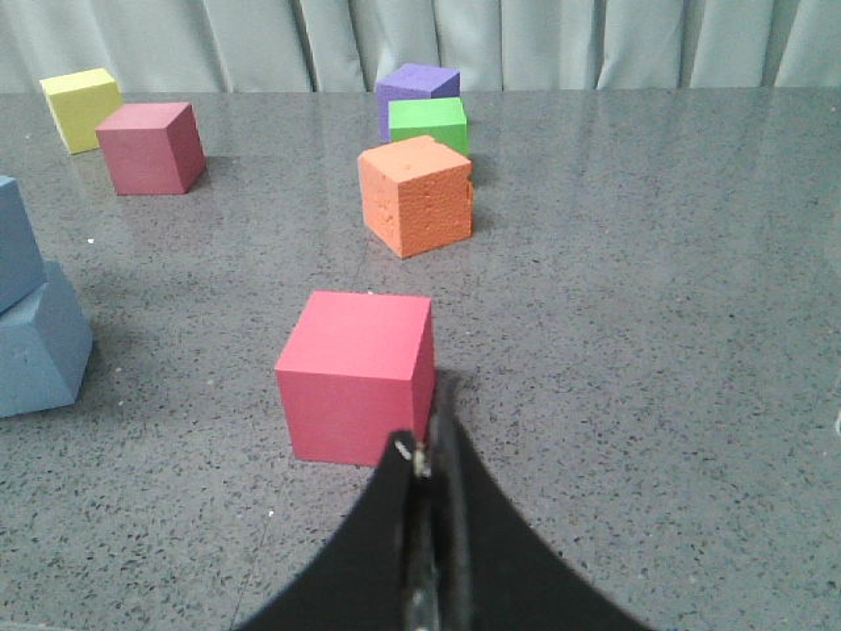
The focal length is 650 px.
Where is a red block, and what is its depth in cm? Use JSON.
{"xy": [355, 368], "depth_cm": 28.2}
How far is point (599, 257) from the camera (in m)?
0.45
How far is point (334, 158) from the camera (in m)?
0.61
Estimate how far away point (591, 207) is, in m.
0.51
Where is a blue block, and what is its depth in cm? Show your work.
Position in the image: (45, 331)
Endpoints: (45, 264), (45, 408)
Size in the image = 408 - 264 = 144 px
Actual size ≈ 7.7 cm
Depth = focal length * actual size / size in the image = 650 * 7.7 / 144 = 34.8 cm
